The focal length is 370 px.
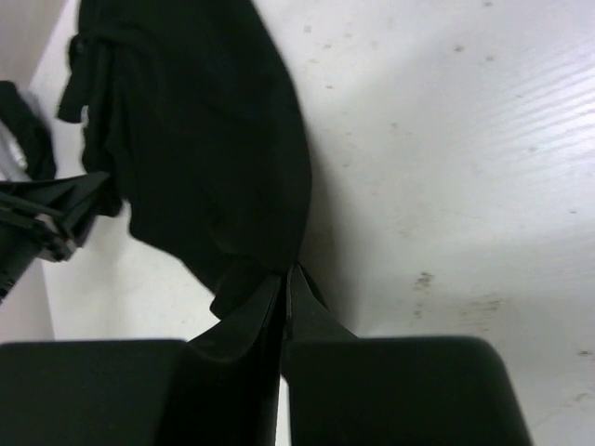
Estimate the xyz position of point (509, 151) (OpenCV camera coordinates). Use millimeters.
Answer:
(89, -31, 153)

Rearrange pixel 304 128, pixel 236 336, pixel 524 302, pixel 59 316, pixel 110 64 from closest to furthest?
pixel 236 336 < pixel 524 302 < pixel 304 128 < pixel 110 64 < pixel 59 316

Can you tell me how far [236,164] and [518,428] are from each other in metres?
0.24

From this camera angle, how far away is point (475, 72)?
0.16 metres

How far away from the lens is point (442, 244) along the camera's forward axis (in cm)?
17.5

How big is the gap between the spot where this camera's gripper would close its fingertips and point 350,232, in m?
0.07

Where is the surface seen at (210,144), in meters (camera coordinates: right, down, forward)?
(-0.065, -0.060, 0.268)

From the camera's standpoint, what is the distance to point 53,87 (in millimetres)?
542

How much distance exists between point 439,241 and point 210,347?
13.5 centimetres

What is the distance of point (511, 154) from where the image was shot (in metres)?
0.15

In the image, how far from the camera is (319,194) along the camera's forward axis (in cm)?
22.3

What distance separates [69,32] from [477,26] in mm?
528

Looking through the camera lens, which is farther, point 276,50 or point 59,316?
point 59,316

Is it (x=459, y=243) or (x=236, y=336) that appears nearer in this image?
(x=236, y=336)

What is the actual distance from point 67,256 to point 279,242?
277mm

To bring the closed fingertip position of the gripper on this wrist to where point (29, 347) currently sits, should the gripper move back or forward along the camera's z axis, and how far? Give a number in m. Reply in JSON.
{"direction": "back", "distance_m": 0.115}

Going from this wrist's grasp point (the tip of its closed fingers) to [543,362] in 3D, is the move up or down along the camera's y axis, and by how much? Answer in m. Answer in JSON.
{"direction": "down", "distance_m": 0.038}

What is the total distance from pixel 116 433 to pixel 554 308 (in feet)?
0.55

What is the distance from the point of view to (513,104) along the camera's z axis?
150mm

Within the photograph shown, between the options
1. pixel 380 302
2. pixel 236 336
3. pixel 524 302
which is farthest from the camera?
pixel 380 302

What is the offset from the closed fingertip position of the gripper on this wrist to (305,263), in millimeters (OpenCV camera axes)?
(9, 5, 86)

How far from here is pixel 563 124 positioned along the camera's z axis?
14.0 cm

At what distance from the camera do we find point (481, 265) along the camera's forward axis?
16.4 cm

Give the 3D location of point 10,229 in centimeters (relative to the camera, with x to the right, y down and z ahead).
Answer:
(-26.3, 0.2, 32.9)

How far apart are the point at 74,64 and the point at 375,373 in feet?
1.67

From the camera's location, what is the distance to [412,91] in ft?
0.59

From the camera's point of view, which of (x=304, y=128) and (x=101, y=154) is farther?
(x=101, y=154)
